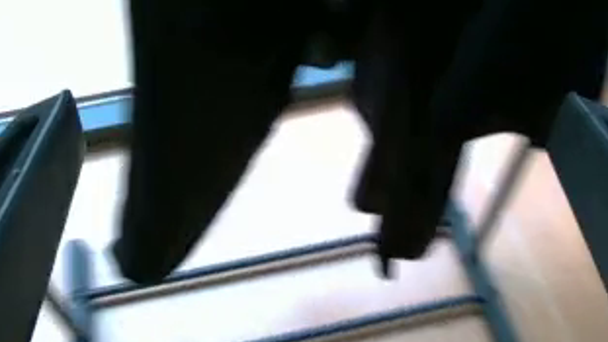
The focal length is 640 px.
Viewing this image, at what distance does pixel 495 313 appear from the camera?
1230 mm

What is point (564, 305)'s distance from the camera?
1.256 metres

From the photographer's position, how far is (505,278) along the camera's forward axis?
1.281 metres

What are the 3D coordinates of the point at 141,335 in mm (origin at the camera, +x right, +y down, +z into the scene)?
(-310, 309, 1198)

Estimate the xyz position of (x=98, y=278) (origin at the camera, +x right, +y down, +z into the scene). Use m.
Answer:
(-0.407, 0.210, 1.239)

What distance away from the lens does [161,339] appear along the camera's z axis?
3.918 ft

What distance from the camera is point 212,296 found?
1.245 meters

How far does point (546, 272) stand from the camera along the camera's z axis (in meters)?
1.291

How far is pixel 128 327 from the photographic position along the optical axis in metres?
1.207

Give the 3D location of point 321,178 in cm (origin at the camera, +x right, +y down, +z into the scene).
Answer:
(3.4, 1.5, 139.7)

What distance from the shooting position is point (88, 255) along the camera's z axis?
4.152 feet

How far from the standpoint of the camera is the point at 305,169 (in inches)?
55.48
